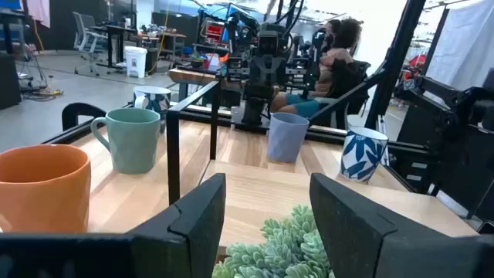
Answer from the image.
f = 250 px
Which border of the image, left or right, is nearer to the teal mug at (133, 137)? Format: JSON
Answer:
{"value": "left"}
Which way, left or right, would I slide the gripper in a photo edit to move it away from the teal mug at (133, 137)? Format: JSON
Answer:
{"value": "right"}
